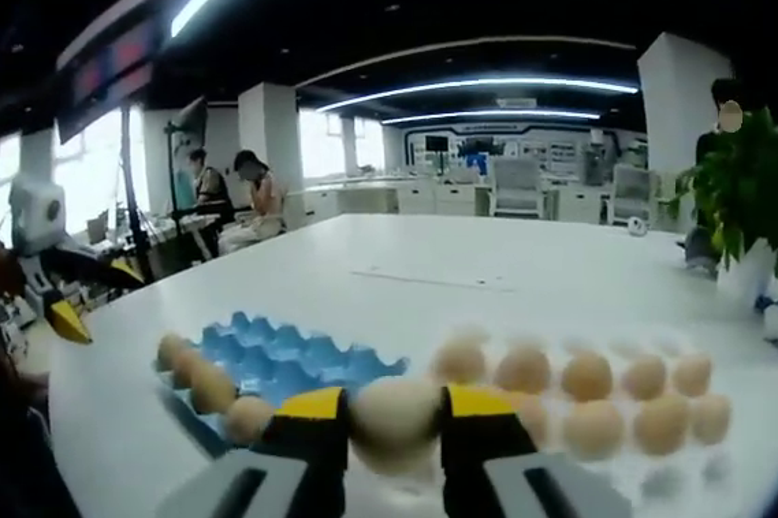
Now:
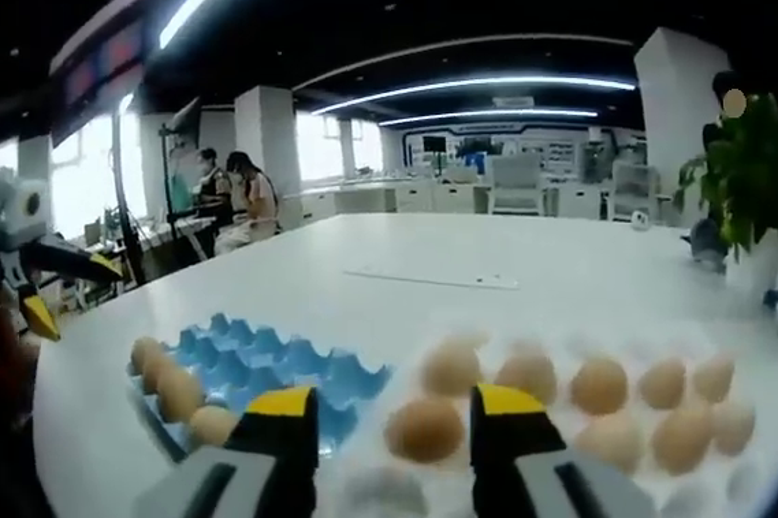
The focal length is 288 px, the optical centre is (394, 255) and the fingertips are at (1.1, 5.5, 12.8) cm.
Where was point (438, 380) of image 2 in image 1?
[448, 372]
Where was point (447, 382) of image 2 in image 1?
[457, 373]
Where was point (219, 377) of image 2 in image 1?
[247, 371]
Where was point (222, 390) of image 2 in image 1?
[253, 382]
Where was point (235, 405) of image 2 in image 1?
[268, 396]
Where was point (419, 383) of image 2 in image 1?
[431, 374]
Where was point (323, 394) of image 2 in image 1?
[349, 389]
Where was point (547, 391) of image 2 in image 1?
[540, 381]
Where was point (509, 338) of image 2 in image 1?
[509, 335]
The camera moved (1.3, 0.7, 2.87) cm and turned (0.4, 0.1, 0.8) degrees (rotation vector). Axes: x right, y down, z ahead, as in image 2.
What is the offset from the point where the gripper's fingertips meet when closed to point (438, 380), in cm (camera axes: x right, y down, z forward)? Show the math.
Match in image 1: (448, 372)
Lens distortion: too large to triangulate
Depth ~ 16.8 cm
Right of the camera ~ 2.7 cm
Down from the camera ~ 7.9 cm
Offset = (right, down, depth) - fingertips = (2.7, 7.9, 16.8) - (1.1, 5.5, 12.8) = (1.6, 2.4, 4.0) cm
Between the fingers? no
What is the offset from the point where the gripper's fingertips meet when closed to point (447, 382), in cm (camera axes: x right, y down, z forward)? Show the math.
Match in image 1: (457, 373)
Lens distortion: too large to triangulate
Depth ~ 16.5 cm
Right of the camera ~ 3.3 cm
Down from the camera ~ 7.9 cm
Offset = (right, down, depth) - fingertips = (3.3, 7.9, 16.5) - (1.1, 5.5, 12.8) = (2.2, 2.4, 3.7) cm
Between the fingers? no
